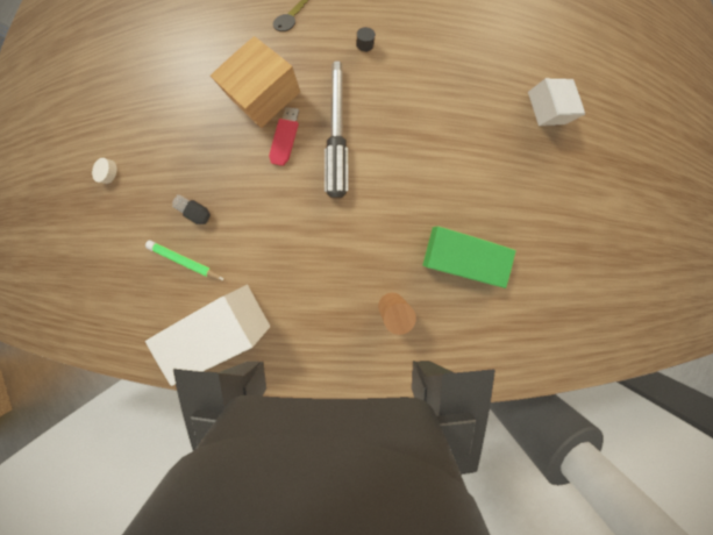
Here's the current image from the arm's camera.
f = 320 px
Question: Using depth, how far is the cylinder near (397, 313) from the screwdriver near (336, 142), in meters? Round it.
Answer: ~0.14m.

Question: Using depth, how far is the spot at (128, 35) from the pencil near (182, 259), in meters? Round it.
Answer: ~0.28m.

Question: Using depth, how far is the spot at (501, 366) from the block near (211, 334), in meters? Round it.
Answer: ~0.26m.

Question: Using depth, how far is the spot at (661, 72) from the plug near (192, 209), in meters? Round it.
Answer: ~0.62m.

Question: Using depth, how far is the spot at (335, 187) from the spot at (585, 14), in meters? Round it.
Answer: ~0.40m.

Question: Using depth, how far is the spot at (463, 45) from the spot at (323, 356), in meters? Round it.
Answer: ~0.32m.

